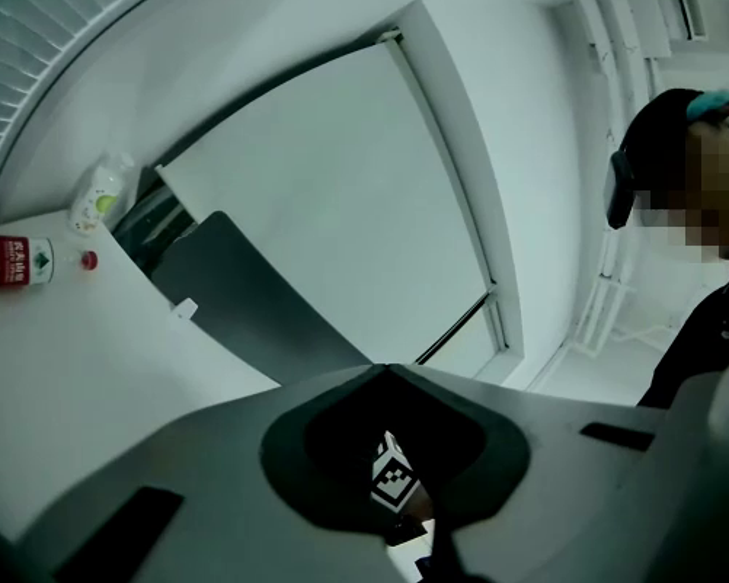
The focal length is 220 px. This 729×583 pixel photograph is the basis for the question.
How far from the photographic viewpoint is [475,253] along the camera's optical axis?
966 mm

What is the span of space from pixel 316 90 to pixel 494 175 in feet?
2.129

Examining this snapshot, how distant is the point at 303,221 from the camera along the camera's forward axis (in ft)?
2.054

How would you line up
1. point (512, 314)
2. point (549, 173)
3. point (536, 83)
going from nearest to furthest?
point (536, 83) < point (549, 173) < point (512, 314)

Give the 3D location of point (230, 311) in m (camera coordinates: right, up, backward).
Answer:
(-0.321, -0.055, -0.496)

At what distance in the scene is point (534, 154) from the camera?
68.1 cm

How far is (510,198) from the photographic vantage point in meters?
0.713

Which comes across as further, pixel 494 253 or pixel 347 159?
pixel 494 253

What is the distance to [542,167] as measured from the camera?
73.1 centimetres

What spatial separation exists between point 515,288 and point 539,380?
1.768 meters

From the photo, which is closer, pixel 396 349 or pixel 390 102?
pixel 390 102

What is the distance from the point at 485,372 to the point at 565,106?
1.896 metres

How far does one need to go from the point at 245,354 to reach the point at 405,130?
835 millimetres

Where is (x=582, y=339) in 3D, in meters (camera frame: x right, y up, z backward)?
(2.430, -0.639, -1.823)

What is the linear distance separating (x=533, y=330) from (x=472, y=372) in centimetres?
55.8

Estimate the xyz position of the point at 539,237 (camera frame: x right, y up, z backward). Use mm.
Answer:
(902, 257, -914)

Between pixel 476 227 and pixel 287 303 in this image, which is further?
pixel 476 227

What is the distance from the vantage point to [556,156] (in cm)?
74.9

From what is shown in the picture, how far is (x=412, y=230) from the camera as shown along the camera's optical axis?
0.780 m

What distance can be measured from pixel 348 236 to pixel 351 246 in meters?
0.037

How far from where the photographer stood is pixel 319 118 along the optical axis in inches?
19.88

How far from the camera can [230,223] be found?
414 mm

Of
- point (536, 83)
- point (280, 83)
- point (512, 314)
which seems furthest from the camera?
point (512, 314)
